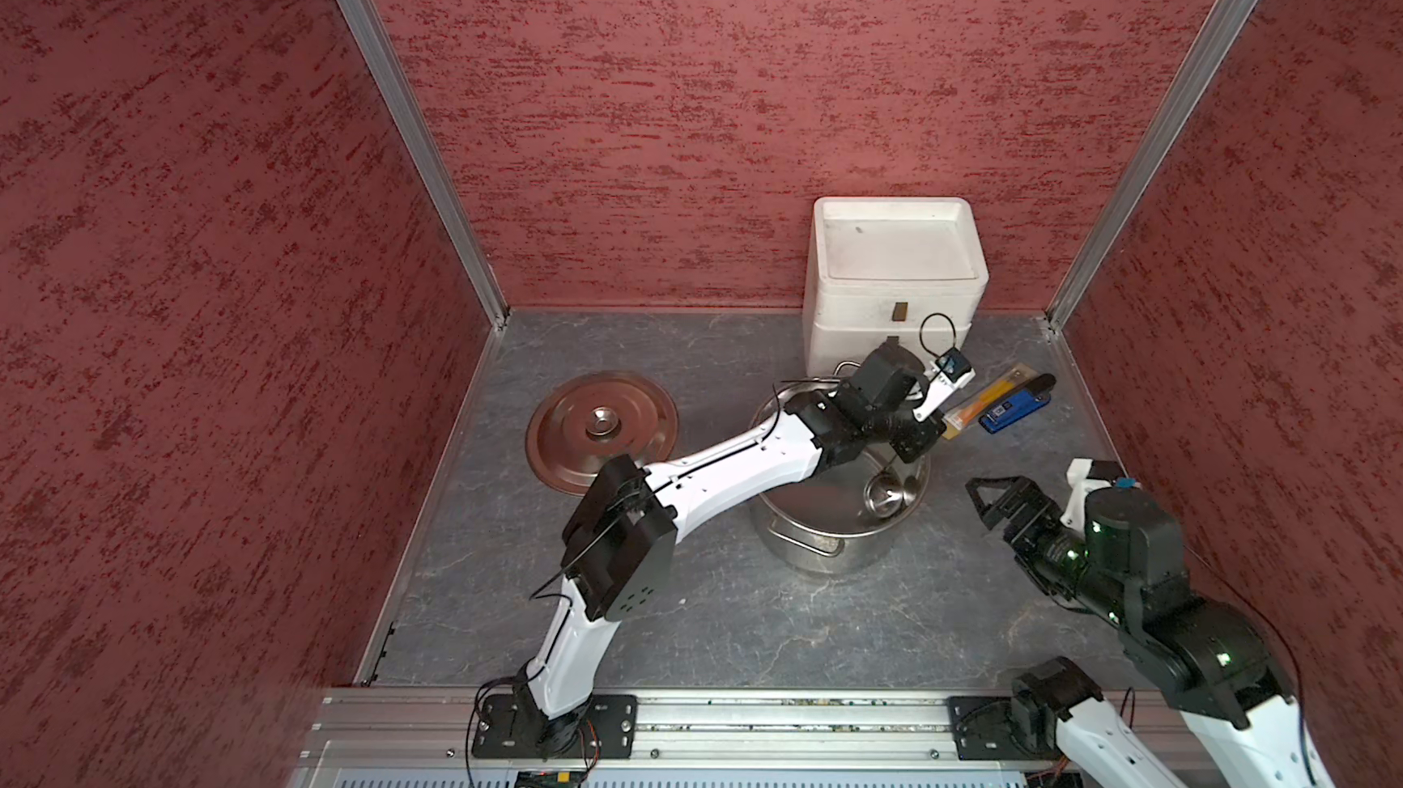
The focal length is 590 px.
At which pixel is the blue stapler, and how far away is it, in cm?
(1036, 392), 106.2 cm
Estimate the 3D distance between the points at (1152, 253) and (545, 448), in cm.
109.0
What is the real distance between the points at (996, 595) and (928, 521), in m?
0.141
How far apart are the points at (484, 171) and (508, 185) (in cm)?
4.4
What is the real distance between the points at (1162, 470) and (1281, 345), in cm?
29.9
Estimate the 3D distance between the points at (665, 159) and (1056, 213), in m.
0.719
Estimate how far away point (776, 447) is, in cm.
57.9
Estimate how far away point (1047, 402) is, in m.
1.091
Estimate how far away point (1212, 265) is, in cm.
86.7
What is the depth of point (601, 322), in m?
1.215
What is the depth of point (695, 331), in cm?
120.4
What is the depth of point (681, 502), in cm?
51.0
